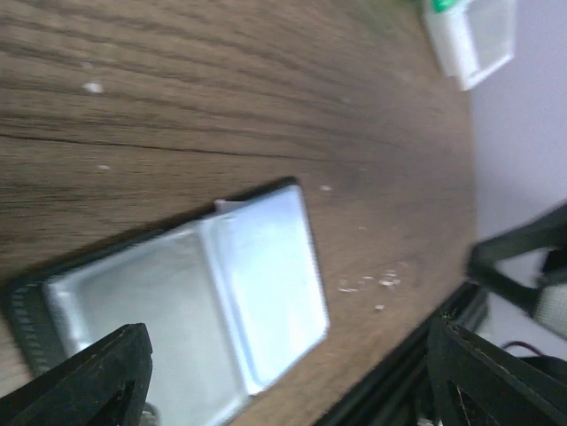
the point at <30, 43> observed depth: 11.6 cm
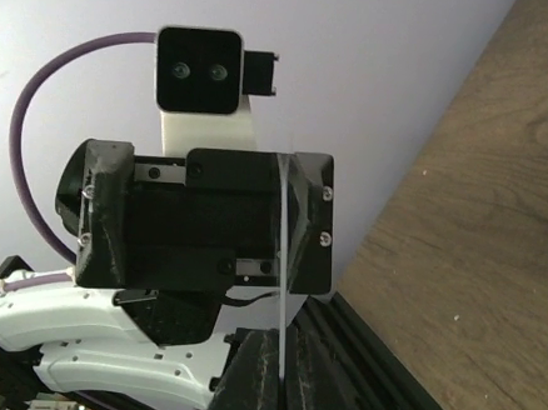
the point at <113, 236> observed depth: 18.1 cm
